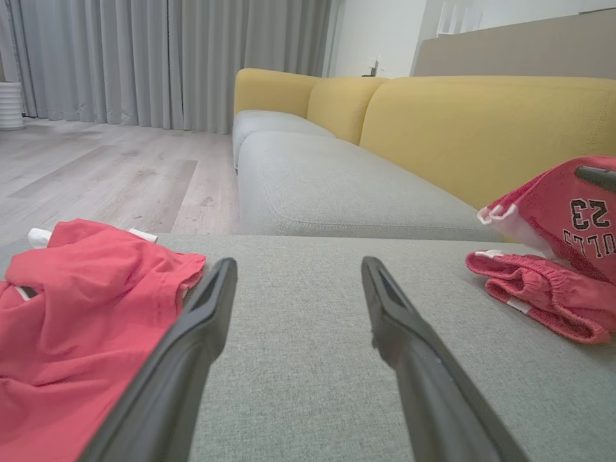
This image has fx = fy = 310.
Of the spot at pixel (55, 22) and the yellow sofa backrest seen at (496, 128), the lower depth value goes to the yellow sofa backrest seen at (496, 128).
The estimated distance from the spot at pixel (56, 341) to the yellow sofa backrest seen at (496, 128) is 965 millimeters.
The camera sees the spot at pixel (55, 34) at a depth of 2784 millimeters.
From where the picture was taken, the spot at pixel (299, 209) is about 624 millimeters away.
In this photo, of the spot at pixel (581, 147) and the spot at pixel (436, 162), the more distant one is the spot at pixel (436, 162).
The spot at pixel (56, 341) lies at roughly 181 millimeters from the camera.
